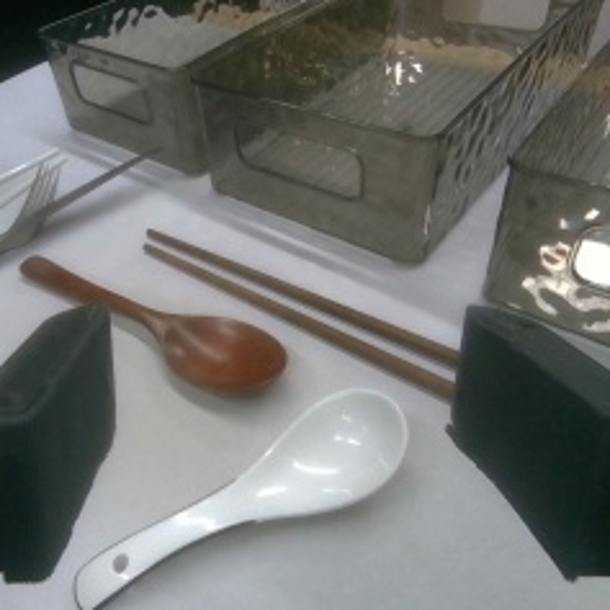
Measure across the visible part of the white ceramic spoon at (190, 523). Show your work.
True span ≈ 13.3 cm
Endpoints: (76, 581), (403, 418)
Apparent span = sqrt((403 - 76)^2 + (581 - 418)^2) = 365 px
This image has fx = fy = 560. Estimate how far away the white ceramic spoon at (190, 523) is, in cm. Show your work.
Distance from the camera = focal length * true span / apparent span = 560 * 13.3 / 365 = 20.4 cm
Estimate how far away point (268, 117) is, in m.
0.29
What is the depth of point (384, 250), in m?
0.30
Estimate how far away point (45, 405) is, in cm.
6.7
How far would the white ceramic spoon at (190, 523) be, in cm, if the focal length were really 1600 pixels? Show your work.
Distance from the camera = focal length * true span / apparent span = 1600 * 13.3 / 365 = 58.3 cm
